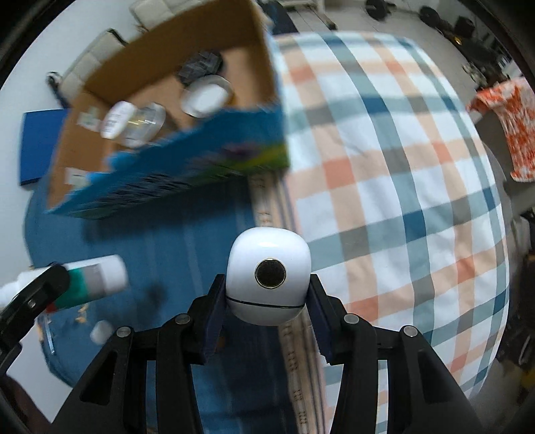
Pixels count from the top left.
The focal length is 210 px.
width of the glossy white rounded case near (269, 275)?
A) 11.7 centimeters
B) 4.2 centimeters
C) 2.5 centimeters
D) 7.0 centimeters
B
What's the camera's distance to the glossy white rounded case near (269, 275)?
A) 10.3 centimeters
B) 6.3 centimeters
A
